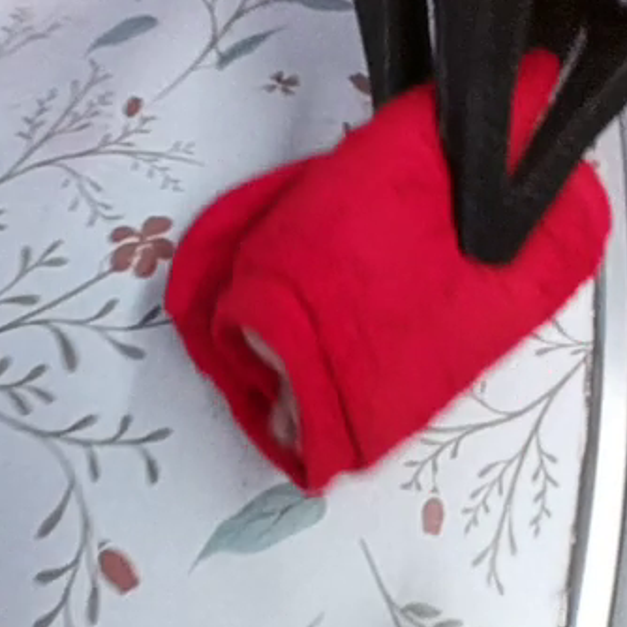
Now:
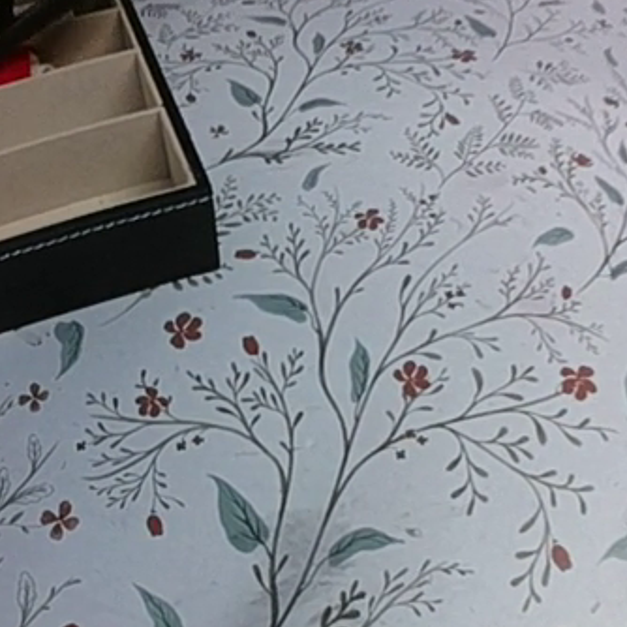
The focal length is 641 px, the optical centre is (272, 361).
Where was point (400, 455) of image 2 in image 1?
out of view
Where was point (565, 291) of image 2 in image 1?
[131, 105]
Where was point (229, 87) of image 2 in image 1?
out of view
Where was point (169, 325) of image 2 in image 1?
out of view
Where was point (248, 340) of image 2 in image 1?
out of view
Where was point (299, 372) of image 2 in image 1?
out of view
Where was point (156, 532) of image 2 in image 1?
out of view
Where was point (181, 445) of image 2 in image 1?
out of view
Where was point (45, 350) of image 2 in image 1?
out of view
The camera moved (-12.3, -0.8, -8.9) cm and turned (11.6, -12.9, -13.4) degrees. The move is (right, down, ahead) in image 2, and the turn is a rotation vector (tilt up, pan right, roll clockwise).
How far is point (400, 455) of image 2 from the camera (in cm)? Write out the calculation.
Match in image 1: out of view, so can't triangulate
Depth ≈ 23.5 cm
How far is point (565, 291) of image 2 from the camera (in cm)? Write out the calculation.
Match in image 1: (131, 105)
Lens distortion: too large to triangulate
Depth ≈ 27.6 cm
